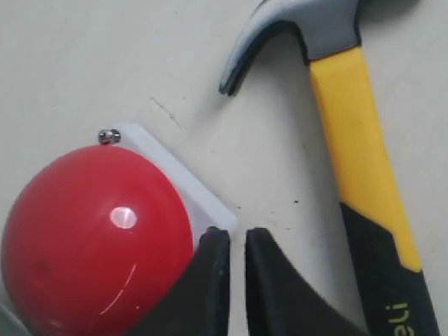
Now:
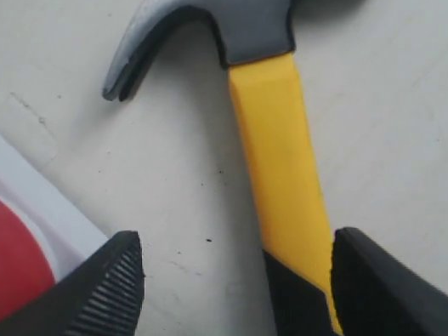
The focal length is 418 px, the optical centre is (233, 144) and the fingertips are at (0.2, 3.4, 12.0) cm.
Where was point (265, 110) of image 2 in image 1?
[338, 91]
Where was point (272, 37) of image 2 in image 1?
[343, 36]
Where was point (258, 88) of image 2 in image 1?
[333, 76]
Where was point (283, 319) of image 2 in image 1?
[358, 256]
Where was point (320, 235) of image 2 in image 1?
[387, 188]
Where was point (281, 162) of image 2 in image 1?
[352, 131]
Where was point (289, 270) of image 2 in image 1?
[362, 216]
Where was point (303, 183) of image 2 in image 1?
[370, 146]
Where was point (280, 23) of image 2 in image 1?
[348, 25]
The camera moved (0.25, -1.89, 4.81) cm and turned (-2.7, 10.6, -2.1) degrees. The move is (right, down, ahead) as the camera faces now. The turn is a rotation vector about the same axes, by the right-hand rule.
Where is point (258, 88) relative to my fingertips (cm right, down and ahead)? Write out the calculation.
Same point in image 1: (333, 76)
Lens distortion: small
Corrected for the turn = (333, 76) rotated by (2.7, -10.6, 2.1) degrees = (257, 60)
Disparity in y = 60 − 88 = -28 px
Pixels from centre = 60 − 144 = -84 px
Depth = (focal length × move down − pixels from centre × move ahead) ÷ disparity = (418 × (-1.89) − (-84) × 4.81) ÷ (-28) = (-790.02 − (-404.04)) ÷ (-28) = -385.98 ÷ (-28) = 13.8 cm
Right of the camera = (x − centre x) × depth ÷ focal length = (258 − 233) × 13.8 ÷ 418 = 0.8 cm
Down from the camera = (y − centre y) × depth ÷ focal length = (88 − 144) × 13.8 ÷ 418 = -1.8 cm
Offset = (right, down, depth) − fingertips = (0.8, -1.8, 13.8) − (0.2, 3.4, 12.0) = (0.6, -5.2, 1.8) cm
Between the fingers? no
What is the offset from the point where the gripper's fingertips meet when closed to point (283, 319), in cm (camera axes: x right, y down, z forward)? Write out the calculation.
Same point in image 1: (358, 256)
Lens distortion: small
Corrected for the turn = (358, 256) rotated by (2.7, -10.6, 2.1) degrees = (273, 234)
Disparity in y = 234 − 319 = -85 px
Pixels from centre = 234 − 144 = 90 px
Depth = (focal length × move down − pixels from centre × move ahead) ÷ disparity = (418 × (-1.89) − 90 × 4.81) ÷ (-85) = (-790.02 − 432.9) ÷ (-85) = -1222.92 ÷ (-85) = 14.4 cm
Right of the camera = (x − centre x) × depth ÷ focal length = (283 − 233) × 14.4 ÷ 418 = 1.7 cm
Down from the camera = (y − centre y) × depth ÷ focal length = (319 − 144) × 14.4 ÷ 418 = 6.0 cm
Offset = (right, down, depth) − fingertips = (1.7, 6.0, 14.4) − (0.2, 3.4, 12.0) = (1.5, 2.6, 2.4) cm
Between the fingers? no
